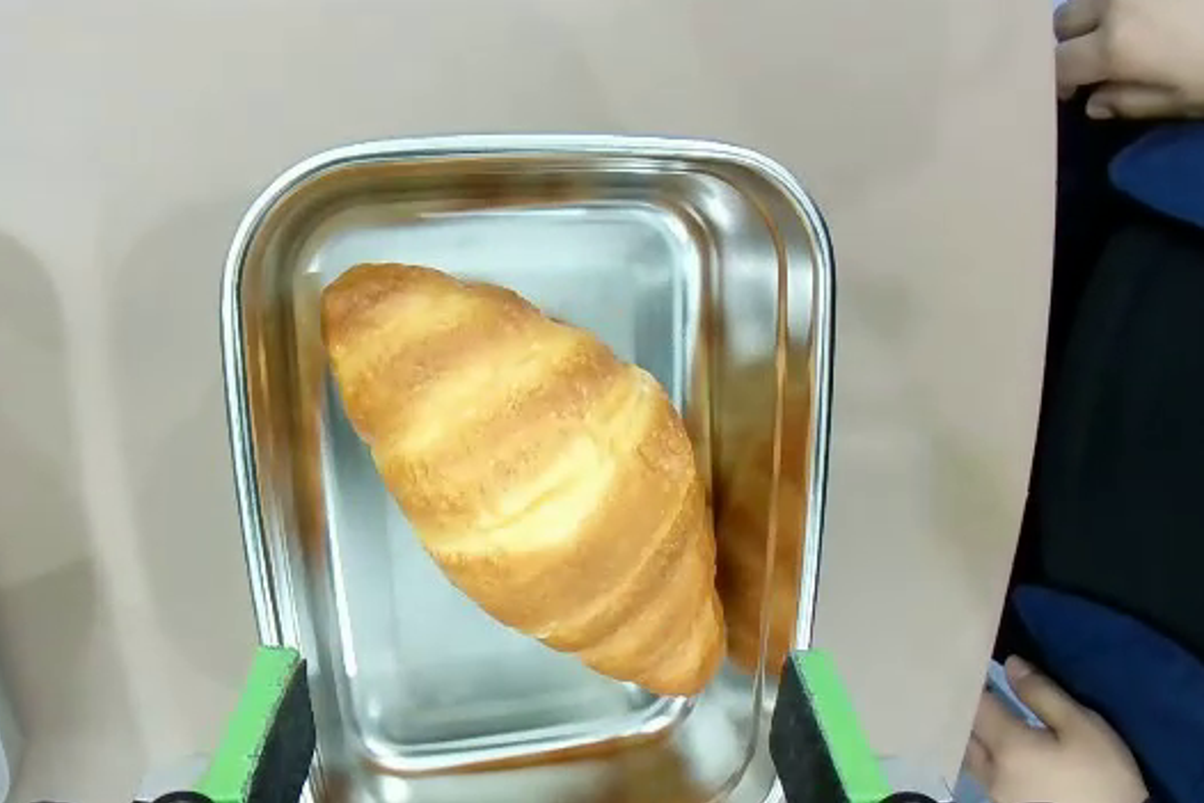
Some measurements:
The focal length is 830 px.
Question: Please compute the straight-line distance between the open steel container located at column 268, row 559 and the golden croissant located at column 529, row 474. Reply in plain English.
Answer: A string stretched from the open steel container located at column 268, row 559 to the golden croissant located at column 529, row 474 would measure 58 millimetres.

Question: How far should the jaws open to grab the golden croissant located at column 529, row 474? Reply in plain English.
Answer: The real width of the golden croissant located at column 529, row 474 is roughly 65 millimetres.

Question: Estimate depth: the open steel container located at column 268, row 559. Reply in plain English.
Answer: From where the picture was taken, the open steel container located at column 268, row 559 is about 165 millimetres away.

